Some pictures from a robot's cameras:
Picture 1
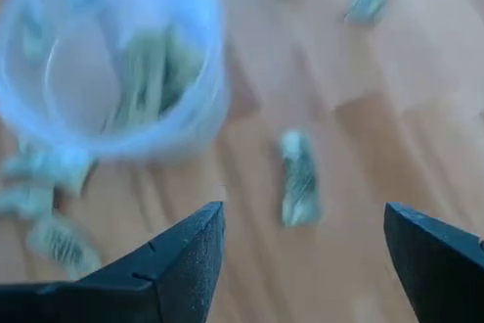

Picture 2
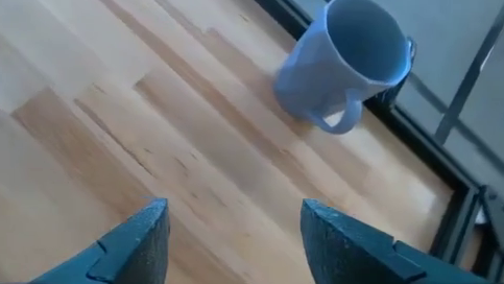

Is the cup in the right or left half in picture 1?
left
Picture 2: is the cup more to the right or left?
right
